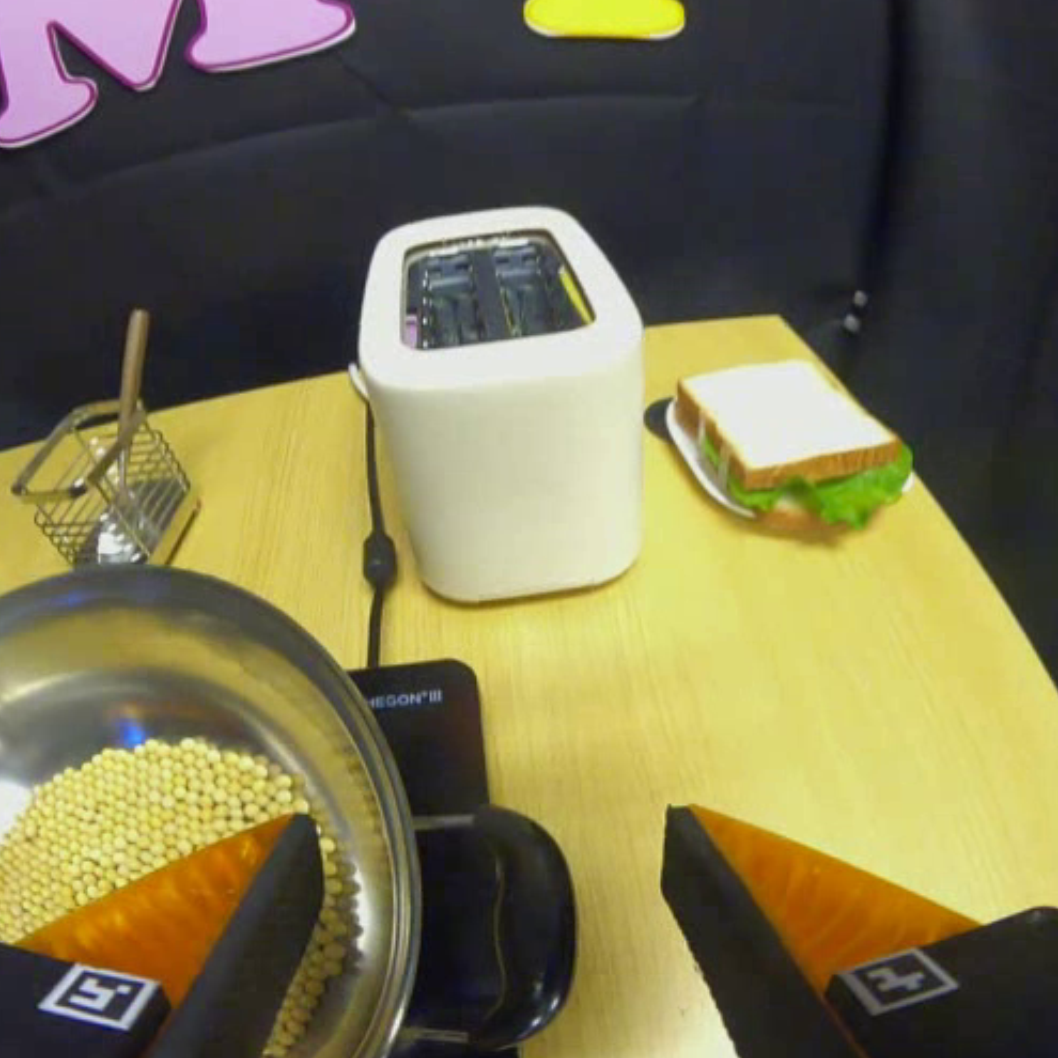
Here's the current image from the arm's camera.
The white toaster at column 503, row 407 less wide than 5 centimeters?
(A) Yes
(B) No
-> (B) No
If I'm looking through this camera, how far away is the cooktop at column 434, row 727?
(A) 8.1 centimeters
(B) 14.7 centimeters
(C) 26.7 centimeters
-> (C) 26.7 centimeters
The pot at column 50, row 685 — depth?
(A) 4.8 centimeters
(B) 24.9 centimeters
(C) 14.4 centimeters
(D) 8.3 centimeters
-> (B) 24.9 centimeters
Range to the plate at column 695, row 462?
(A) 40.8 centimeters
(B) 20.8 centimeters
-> (A) 40.8 centimeters
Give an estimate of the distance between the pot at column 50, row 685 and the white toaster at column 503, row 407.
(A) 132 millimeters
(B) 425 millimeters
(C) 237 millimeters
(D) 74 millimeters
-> (C) 237 millimeters
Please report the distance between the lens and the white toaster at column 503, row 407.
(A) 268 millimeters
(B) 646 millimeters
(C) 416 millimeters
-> (A) 268 millimeters
